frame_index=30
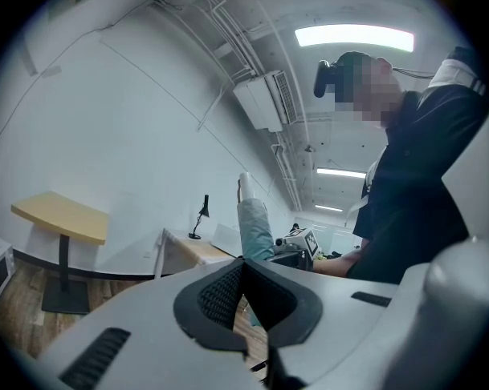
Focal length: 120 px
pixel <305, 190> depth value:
551 cm.
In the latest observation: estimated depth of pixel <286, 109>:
159 cm.
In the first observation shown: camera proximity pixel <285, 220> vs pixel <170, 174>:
Pixel <170, 174>.
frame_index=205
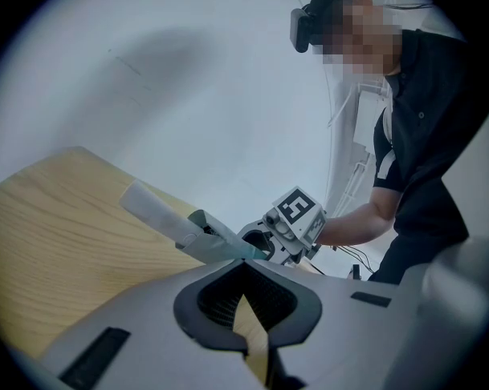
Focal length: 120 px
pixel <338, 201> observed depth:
337 cm.
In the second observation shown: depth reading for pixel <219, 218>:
64 cm.
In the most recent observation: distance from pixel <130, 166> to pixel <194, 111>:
27 cm.
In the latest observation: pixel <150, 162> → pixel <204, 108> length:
26 cm.
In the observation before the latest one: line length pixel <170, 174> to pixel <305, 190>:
569 cm.
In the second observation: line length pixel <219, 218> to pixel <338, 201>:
421 cm.
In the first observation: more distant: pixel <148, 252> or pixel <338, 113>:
Pixel <338, 113>.
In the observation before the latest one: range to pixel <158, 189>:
117 cm.
